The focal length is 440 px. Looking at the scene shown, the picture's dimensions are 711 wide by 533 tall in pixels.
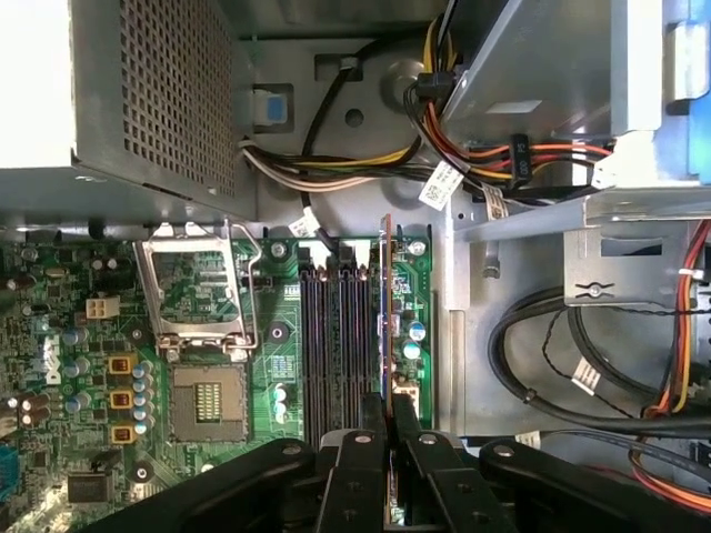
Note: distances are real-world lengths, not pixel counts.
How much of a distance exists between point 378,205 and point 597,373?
0.487 feet

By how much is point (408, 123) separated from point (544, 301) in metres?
0.120

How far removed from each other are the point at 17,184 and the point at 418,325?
17.1 cm

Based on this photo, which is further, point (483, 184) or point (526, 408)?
point (526, 408)

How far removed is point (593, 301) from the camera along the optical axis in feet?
0.609

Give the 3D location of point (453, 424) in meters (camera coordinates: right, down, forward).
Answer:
(0.054, 0.085, 0.243)

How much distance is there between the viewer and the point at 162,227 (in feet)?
0.659

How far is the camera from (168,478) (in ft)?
0.770

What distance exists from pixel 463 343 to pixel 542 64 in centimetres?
15.3

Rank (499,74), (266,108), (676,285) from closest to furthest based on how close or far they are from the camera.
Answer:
1. (499,74)
2. (676,285)
3. (266,108)

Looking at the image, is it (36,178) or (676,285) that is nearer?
(36,178)

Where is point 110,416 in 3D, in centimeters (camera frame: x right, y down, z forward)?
(-13.1, 7.8, 23.2)

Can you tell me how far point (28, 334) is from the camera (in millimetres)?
232

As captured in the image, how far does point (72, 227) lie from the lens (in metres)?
0.233

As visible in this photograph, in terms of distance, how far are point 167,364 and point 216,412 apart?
3.6 cm

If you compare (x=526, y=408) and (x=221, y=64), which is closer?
(x=221, y=64)

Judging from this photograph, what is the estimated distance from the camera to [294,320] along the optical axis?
22.9cm

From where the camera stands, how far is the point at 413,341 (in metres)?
0.224

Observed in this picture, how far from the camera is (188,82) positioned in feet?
0.480

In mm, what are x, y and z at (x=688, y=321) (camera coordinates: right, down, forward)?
(135, 20, 176)

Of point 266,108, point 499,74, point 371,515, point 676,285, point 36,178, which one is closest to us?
point 371,515

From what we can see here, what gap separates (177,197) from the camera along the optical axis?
13.7cm
